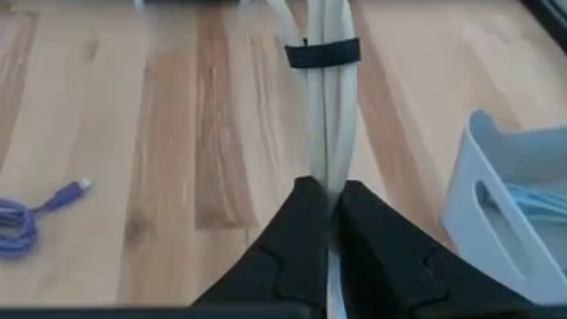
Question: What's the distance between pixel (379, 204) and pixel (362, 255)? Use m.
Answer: 0.016 metres

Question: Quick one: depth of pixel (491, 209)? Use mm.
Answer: 320 millimetres

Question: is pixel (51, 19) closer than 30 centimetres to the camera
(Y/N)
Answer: N

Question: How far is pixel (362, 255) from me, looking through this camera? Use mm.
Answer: 80 millimetres

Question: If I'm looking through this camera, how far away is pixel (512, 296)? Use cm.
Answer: 6.3 centimetres

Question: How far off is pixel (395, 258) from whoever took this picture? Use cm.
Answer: 7.3 centimetres

